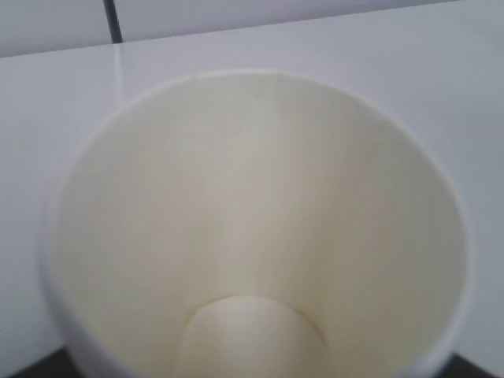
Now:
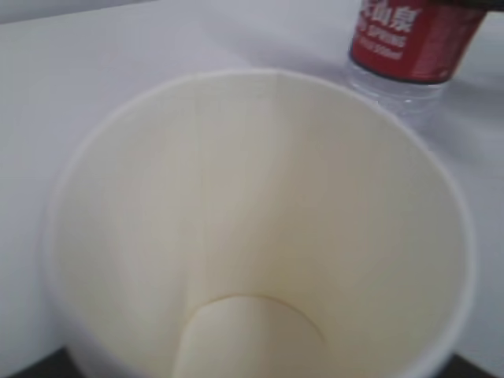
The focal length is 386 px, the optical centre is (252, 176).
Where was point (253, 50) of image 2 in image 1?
out of view
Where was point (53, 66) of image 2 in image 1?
[310, 67]
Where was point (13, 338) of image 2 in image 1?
[330, 307]
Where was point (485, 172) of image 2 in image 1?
out of view
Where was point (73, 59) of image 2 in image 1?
[326, 61]
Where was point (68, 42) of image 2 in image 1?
[318, 46]
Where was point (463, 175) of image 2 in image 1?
out of view
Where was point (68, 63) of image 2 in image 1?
[322, 65]
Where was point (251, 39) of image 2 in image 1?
out of view
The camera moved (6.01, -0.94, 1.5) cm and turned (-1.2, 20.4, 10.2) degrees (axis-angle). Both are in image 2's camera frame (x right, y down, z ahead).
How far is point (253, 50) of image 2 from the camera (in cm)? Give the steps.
Match in image 1: out of view, so can't triangulate
Depth by eye ~ 32.0 cm
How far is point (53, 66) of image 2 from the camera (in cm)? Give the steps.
Match in image 1: (310, 67)
Lens distortion: small
Corrected for the turn = (310, 67) rotated by (1.2, -20.4, -10.2) degrees = (150, 60)
Disparity in x = 150 - 53 = 97 px
Pixels from centre = 150 - 252 = -102 px
Depth = (focal length * move right - pixels from centre * move ahead) / disparity = (386 * 6.01 - (-102) * 1.5) / 97 = (2319.86 - (-153)) / 97 = 2472.86 / 97 = 25.5 cm
